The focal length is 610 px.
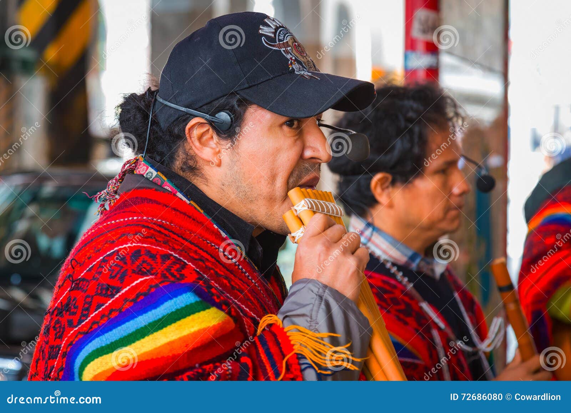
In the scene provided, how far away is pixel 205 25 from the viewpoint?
1.78 m

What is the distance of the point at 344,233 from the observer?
5.13 feet

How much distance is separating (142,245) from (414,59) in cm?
261

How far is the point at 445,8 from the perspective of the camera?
15.5 feet

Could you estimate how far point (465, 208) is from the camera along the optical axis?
467 cm

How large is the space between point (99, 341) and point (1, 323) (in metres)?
2.43

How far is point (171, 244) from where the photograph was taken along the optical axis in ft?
4.65

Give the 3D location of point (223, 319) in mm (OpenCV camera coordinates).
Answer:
(-135, 245, 1323)

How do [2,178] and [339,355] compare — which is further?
[2,178]

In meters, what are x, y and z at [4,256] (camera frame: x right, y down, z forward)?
(-1.83, 0.33, 4.00)

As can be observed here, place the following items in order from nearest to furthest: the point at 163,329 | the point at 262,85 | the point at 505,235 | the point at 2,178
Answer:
the point at 163,329 → the point at 262,85 → the point at 2,178 → the point at 505,235

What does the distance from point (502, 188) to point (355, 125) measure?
122 inches

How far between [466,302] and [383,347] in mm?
1108

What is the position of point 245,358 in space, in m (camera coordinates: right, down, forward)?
(-0.09, 0.33, 1.32)

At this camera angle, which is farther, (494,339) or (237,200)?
(494,339)

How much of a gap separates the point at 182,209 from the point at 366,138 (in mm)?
831

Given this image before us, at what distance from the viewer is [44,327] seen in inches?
57.4

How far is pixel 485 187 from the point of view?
2676mm

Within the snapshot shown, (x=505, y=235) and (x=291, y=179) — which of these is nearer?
(x=291, y=179)

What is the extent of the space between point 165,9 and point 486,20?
7.32 m

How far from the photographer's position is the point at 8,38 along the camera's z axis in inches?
336

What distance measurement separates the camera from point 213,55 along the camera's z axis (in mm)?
1663

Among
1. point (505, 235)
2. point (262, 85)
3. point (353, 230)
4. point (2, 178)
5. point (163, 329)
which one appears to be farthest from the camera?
point (505, 235)
